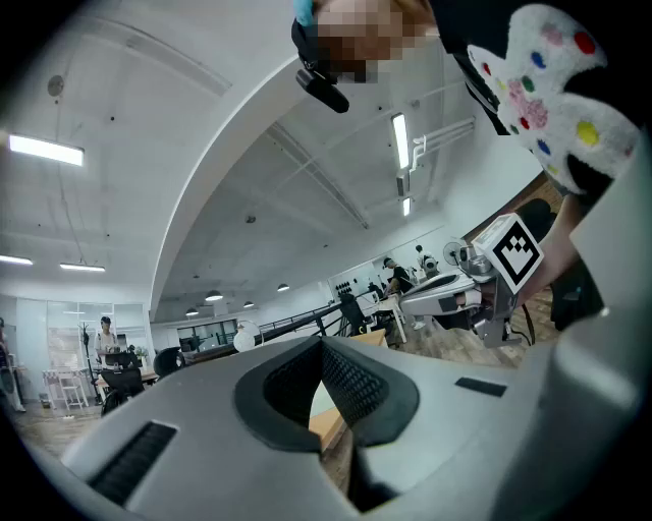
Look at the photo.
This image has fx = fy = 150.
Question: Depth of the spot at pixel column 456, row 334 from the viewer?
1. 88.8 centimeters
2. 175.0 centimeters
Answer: 2.

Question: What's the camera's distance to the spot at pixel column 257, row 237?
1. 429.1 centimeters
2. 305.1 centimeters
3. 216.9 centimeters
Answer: 1.

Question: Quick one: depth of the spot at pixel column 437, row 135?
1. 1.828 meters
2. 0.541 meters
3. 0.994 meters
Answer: 1.

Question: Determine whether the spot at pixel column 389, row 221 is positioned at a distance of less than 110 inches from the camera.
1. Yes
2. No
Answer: 2.

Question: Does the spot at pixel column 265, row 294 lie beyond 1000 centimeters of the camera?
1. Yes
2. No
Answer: 2.

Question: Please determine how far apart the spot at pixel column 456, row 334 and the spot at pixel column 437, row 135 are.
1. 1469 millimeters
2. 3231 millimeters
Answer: 2.

